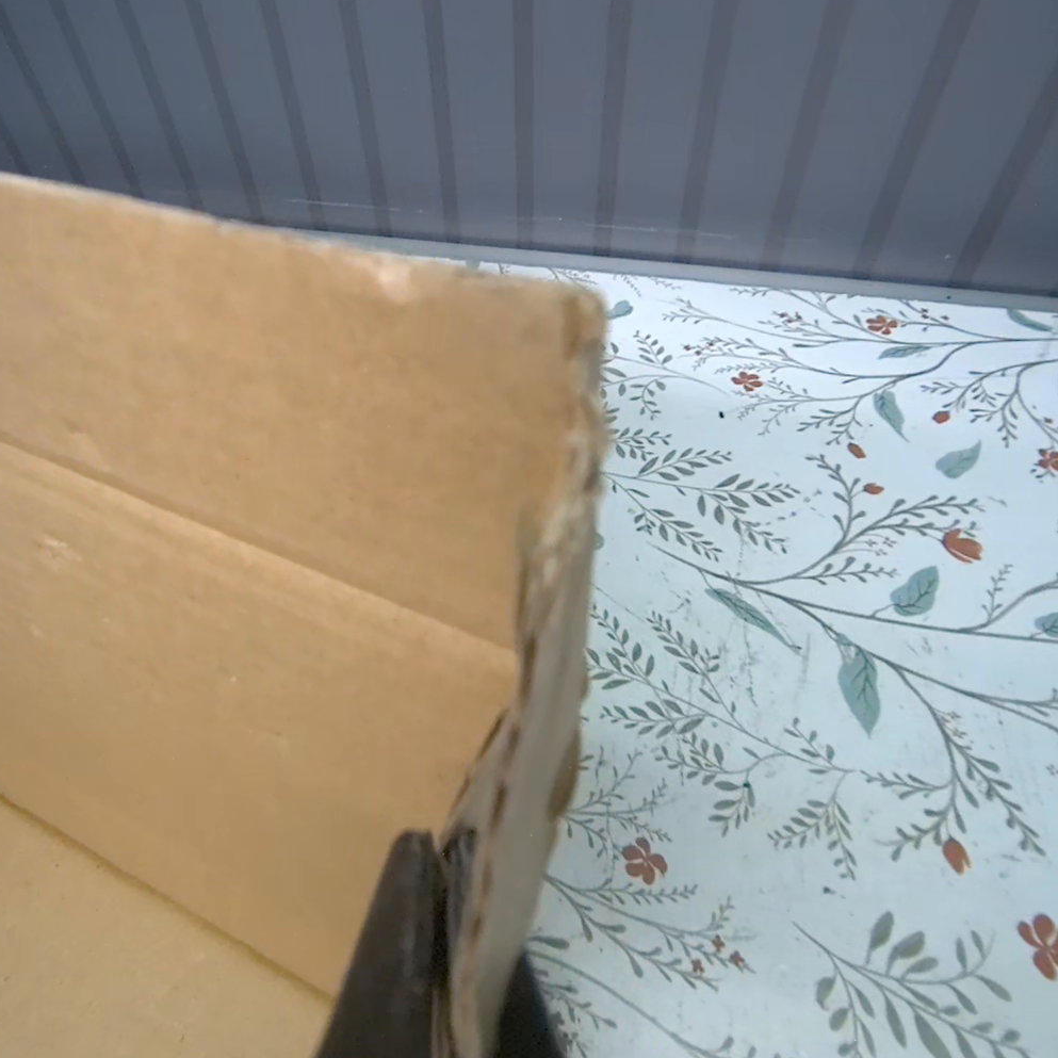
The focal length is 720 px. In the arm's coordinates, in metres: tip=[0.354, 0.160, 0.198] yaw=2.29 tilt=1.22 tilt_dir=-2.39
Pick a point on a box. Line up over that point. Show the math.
Box: at (163, 475)
Going straight down, the gripper lands at: (490, 1055)
Error right in the image ~ -0.036 m
Error up in the image ~ 0.042 m
Image right, in the arm's axes = (cos(yaw), sin(yaw)) = (cos(2.29), sin(2.29)) = (-0.659, 0.752)
Image up, in the arm's axes = (-sin(yaw), cos(yaw)) = (-0.752, -0.659)
Move = error right * image right + error up * image up = -0.036 * (-0.659, 0.752) + 0.042 * (-0.752, -0.659) = (-0.008, -0.055) m
Target = tip + move = (0.354, 0.160) + (-0.008, -0.055) = (0.346, 0.105) m
Length of the move = sqrt((-0.008)**2 + (-0.055)**2) = 0.056 m
Lined up to begin with (within 0.02 m)? 0.056 >= 0.02, so no
